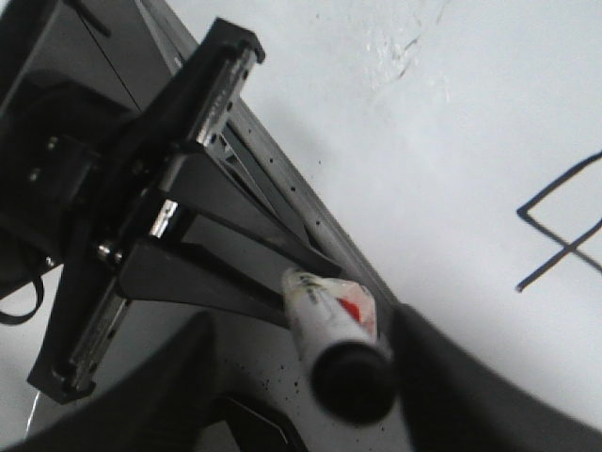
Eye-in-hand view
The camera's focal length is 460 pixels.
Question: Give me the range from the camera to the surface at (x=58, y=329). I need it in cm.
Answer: around 17.5 cm

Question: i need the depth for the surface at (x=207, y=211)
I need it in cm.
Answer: around 17.3 cm

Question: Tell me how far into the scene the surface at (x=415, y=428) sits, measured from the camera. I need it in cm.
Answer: around 9.7 cm

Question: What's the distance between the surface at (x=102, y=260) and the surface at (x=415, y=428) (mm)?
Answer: around 126 mm

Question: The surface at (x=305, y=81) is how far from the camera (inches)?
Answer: around 12.4 in

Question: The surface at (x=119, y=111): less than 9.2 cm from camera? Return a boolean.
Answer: false

